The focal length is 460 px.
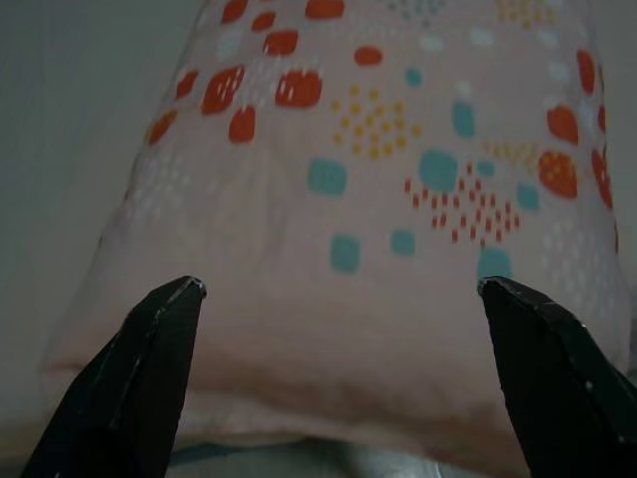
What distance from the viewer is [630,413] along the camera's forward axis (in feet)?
0.220

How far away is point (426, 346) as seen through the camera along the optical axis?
27.0cm

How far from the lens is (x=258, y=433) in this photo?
1.254 ft

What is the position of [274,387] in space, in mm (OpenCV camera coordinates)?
(-29, 99, 305)

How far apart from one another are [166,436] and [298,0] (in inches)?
14.52

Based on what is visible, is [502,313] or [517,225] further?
[517,225]

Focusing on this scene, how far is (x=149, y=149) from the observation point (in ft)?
1.146

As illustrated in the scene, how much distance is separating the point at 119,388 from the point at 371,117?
274mm

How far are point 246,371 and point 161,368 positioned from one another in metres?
0.216

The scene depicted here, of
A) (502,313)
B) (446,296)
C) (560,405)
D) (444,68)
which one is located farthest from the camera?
(444,68)

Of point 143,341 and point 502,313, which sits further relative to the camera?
point 502,313

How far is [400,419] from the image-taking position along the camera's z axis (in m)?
0.304

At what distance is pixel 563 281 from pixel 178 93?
0.319m

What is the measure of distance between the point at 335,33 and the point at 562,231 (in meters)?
0.216

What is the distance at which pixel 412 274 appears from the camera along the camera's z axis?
0.277 m

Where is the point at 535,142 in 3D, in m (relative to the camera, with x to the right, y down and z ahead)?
(0.155, -0.069, 0.333)

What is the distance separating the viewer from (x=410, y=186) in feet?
0.975

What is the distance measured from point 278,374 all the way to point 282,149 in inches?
5.71

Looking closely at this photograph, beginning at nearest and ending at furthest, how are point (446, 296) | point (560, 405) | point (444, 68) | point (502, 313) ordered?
point (560, 405), point (502, 313), point (446, 296), point (444, 68)

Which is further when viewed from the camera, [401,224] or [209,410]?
[209,410]

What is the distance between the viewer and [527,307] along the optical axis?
0.303 ft

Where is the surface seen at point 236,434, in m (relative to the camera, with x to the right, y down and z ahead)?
(-0.068, 0.162, 0.380)

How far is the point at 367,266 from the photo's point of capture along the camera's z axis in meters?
0.276
